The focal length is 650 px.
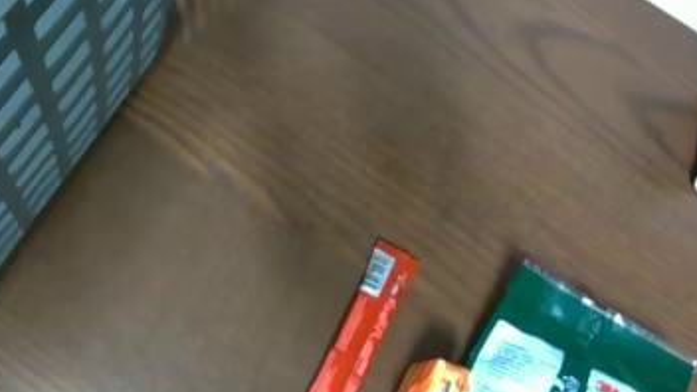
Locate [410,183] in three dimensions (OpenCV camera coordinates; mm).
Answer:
(45, -9, 480)

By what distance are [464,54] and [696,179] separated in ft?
0.700

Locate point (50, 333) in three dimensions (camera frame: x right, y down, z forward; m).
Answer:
(-0.187, 0.086, 0.387)

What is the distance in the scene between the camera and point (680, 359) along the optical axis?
17.50 inches

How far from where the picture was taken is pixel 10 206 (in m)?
0.313

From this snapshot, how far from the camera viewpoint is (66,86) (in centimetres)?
28.6

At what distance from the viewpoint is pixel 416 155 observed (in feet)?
1.601

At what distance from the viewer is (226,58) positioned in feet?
1.554

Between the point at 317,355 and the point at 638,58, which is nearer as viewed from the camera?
the point at 317,355

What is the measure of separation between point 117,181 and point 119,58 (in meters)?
0.109

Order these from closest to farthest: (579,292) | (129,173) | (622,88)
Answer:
(129,173), (579,292), (622,88)

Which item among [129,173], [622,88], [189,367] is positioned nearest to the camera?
[189,367]

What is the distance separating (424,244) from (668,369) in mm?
182

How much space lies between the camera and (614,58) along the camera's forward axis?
1.844 ft

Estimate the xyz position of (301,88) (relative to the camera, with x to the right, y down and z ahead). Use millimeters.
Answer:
(-35, -80, 482)

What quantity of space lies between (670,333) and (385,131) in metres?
0.265

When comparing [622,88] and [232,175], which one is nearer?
[232,175]

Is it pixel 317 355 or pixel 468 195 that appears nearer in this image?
pixel 317 355

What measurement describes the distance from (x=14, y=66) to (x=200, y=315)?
0.228m

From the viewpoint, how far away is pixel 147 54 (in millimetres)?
403

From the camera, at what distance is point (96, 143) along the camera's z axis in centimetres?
43.0

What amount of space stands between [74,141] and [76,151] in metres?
0.018

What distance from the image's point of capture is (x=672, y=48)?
581mm
